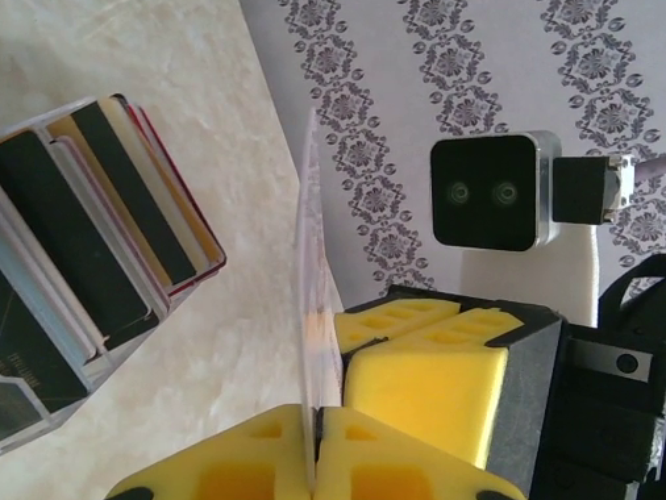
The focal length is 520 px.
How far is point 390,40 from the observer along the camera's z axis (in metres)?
0.600

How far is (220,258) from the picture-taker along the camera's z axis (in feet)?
0.808

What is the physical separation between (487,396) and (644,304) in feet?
0.456

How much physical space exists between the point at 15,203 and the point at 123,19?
0.247 meters

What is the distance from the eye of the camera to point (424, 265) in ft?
2.057

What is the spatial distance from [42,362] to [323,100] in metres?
0.514

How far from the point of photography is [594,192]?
6.88 inches

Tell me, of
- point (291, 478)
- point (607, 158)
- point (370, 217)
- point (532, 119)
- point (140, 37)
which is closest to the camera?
point (291, 478)

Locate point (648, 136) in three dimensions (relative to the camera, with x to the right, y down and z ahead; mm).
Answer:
(323, -117, 540)

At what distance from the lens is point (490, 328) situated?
145 millimetres

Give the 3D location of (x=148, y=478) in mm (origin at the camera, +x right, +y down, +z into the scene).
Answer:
(-24, 29, 65)

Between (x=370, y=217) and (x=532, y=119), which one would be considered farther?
(x=370, y=217)

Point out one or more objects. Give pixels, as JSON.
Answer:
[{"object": "card", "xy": [309, 267]}, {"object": "clear plastic box", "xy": [30, 304]}]

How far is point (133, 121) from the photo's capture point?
0.219 meters

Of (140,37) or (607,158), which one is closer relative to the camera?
(607,158)

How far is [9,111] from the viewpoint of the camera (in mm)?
259

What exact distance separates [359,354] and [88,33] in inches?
12.59

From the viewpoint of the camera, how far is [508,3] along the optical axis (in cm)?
55.8
